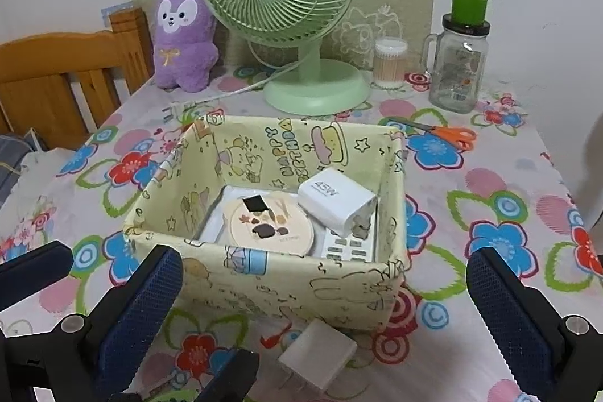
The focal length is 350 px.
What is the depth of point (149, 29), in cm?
63.2
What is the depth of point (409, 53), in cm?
61.2
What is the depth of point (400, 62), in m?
0.547
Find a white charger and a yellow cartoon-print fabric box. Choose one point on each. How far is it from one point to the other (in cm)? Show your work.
White charger: pixel (334, 198), depth ≈ 29.4 cm
Yellow cartoon-print fabric box: pixel (223, 149), depth ≈ 34.6 cm
Gap across the image ≈ 11.8 cm
Depth gap = 34.6 − 29.4 = 5.2 cm
Distance = √(gap across the image² + depth gap²) = √(11.8² + 5.2²) = 12.9 cm
